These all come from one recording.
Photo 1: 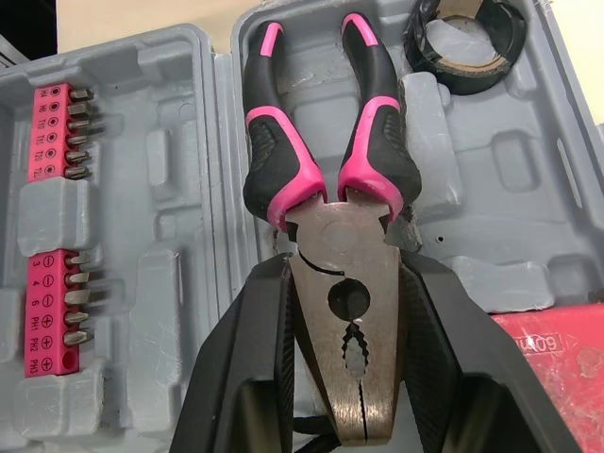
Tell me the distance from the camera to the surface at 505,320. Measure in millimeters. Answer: Its depth is about 113 millimetres.
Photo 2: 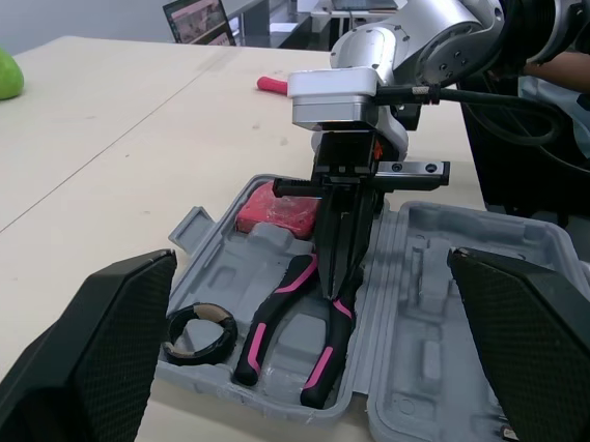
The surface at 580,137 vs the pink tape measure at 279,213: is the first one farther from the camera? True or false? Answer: True
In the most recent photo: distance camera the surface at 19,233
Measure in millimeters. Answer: 330 millimetres from the camera.
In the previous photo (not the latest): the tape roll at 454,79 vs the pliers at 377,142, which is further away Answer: Probably the tape roll.
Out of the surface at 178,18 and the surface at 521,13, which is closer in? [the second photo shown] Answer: I'd say the surface at 521,13.
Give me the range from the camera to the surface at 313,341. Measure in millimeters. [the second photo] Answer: About 242 millimetres from the camera.
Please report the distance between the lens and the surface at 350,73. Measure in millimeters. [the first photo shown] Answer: About 160 millimetres.
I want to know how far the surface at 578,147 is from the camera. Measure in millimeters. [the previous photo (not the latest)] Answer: The camera is 125 millimetres from the surface at 578,147.
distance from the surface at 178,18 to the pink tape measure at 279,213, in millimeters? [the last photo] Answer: Just about 804 millimetres.
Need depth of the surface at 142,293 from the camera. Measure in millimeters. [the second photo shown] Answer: Around 78 millimetres.
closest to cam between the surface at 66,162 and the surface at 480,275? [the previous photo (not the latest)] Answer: the surface at 480,275
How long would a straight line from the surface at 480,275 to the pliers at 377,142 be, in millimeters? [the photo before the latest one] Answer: Straight line: 57 millimetres.
